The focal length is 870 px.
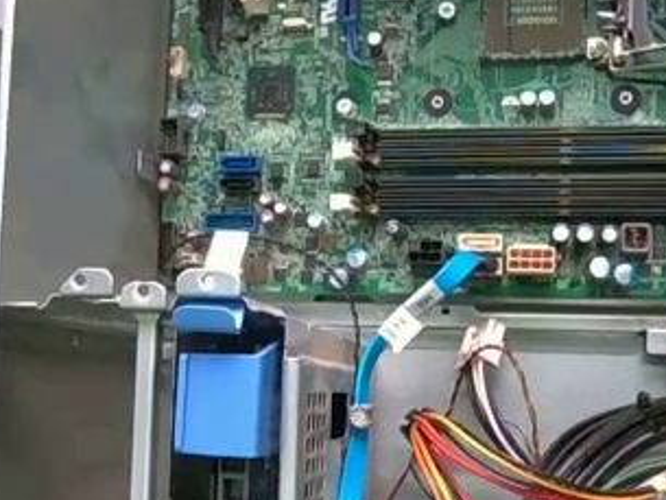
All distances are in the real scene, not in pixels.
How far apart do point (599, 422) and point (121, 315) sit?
168 millimetres

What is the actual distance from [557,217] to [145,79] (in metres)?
0.180

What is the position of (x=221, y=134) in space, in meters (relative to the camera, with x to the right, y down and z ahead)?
(-0.047, -0.049, 0.379)

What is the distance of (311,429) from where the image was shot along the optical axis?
0.240m

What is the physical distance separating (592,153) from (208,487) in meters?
0.206

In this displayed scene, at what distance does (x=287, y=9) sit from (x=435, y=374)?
16.8 cm

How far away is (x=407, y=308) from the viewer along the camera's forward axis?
30.1 centimetres

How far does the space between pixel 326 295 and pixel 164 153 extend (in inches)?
3.61

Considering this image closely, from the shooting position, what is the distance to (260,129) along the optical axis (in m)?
0.377

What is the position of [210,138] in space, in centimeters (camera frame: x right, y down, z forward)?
(-5.3, -4.7, 38.1)

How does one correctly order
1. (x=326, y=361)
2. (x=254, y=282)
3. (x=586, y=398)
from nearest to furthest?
(x=326, y=361)
(x=586, y=398)
(x=254, y=282)

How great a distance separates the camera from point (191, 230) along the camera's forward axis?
0.376 metres

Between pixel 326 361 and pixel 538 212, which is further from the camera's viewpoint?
pixel 538 212

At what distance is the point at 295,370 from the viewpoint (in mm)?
225

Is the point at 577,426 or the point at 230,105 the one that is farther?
the point at 230,105

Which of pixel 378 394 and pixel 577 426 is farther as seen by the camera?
pixel 378 394

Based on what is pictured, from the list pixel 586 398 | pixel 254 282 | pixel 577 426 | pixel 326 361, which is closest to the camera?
pixel 326 361

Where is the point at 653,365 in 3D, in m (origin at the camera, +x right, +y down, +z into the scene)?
(0.128, 0.046, 0.337)

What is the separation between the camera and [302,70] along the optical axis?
1.238 ft

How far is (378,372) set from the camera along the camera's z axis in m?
0.357

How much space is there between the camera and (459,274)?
303 mm

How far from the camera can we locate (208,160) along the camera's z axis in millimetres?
380

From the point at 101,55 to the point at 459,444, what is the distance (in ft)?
0.652
